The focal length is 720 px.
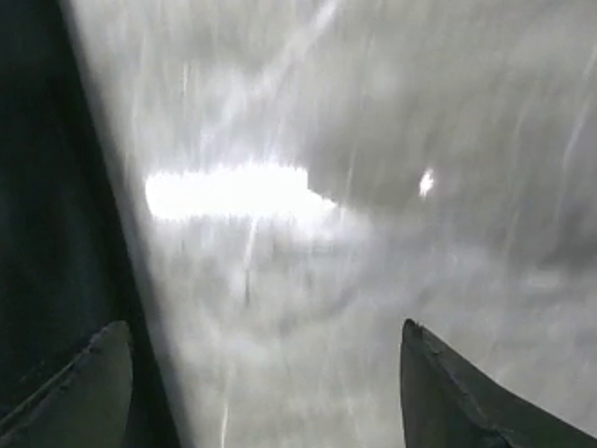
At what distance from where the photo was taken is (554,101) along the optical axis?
0.15 meters

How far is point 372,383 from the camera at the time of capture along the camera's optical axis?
0.20 meters

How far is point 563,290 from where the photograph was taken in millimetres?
169

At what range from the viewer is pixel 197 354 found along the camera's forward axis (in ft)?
0.72

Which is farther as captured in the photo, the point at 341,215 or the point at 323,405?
the point at 323,405

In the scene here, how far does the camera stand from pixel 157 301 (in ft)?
0.71

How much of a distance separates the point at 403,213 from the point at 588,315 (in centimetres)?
5.0

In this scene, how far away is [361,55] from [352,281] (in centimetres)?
5.8

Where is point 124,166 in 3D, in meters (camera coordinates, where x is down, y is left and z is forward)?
(-0.016, 0.049, 0.203)

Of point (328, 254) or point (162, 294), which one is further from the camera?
point (162, 294)

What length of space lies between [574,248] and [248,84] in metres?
0.09

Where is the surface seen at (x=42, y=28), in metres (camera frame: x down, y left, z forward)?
(-0.051, 0.067, 0.187)

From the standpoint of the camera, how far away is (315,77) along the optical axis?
0.17 meters

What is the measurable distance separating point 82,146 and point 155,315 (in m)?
0.06

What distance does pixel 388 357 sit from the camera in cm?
19.4

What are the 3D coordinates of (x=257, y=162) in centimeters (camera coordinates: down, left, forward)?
(-1.6, 1.1, 18.7)

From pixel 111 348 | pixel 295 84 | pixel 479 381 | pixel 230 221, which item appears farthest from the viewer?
pixel 230 221

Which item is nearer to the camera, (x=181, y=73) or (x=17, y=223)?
(x=181, y=73)

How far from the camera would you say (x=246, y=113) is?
0.18 metres

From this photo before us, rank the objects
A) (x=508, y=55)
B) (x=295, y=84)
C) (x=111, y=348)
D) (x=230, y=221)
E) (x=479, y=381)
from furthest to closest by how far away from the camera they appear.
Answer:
1. (x=230, y=221)
2. (x=295, y=84)
3. (x=508, y=55)
4. (x=111, y=348)
5. (x=479, y=381)

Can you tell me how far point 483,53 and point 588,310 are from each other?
0.07m

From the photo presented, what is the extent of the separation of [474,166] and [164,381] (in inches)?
4.80

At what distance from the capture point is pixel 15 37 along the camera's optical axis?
18.8cm
